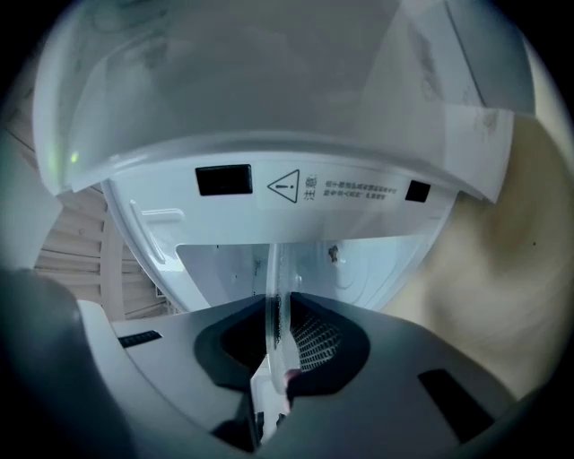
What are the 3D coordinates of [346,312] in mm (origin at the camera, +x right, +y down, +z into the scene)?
(37, 51, 70)

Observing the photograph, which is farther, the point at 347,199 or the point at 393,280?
the point at 393,280

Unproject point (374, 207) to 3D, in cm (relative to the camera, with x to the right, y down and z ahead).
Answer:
(4.6, -1.0, 6.2)

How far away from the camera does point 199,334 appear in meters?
0.048

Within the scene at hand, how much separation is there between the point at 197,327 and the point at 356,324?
0.082 m

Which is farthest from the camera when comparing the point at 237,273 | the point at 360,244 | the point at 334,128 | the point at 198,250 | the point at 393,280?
the point at 237,273

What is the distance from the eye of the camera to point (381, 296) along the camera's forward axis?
0.133 meters

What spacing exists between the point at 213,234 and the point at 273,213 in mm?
31

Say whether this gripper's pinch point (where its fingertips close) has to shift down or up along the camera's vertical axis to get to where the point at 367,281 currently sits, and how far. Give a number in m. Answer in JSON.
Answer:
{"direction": "down", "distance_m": 0.022}

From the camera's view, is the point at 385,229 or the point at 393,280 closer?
the point at 385,229

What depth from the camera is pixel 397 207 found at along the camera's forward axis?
0.209ft

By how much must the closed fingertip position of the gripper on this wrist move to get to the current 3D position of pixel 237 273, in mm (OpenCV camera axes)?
(-99, 49, 175)

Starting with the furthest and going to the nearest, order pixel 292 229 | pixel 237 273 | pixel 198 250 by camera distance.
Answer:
pixel 237 273 > pixel 198 250 > pixel 292 229

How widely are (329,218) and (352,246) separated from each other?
0.178 metres

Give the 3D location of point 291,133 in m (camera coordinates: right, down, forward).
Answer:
(0.002, -0.033, 0.042)

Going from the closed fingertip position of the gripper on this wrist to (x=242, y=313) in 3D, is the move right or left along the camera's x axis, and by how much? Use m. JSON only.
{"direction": "left", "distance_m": 0.019}

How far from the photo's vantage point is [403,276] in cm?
11.3

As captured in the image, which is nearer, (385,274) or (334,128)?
(334,128)

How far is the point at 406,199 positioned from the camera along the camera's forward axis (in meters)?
0.061

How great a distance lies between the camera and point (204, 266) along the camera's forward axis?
9.2cm

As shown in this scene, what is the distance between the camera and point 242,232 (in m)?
0.062

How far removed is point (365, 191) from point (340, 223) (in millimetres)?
20

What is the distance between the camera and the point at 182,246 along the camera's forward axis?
67 millimetres

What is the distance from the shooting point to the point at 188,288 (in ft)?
0.270

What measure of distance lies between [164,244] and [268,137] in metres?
0.076

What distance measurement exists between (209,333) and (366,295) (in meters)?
0.191

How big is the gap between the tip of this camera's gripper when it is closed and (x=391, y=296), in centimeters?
14.9
